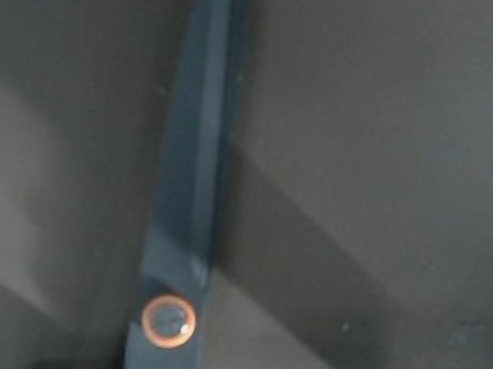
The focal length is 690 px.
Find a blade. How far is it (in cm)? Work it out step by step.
Location: (179, 240)
Opposite edges: (163, 150), (224, 158)
Size in pixels = √((224 − 163)² + (158 − 150)²) = 62 px
Real size ≈ 1.2 cm
Depth = focal length × real size / size in pixels = 690 × 1.2 / 62 = 13.4 cm
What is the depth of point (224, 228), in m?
0.141
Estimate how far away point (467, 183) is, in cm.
13.9
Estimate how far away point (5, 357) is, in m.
0.146
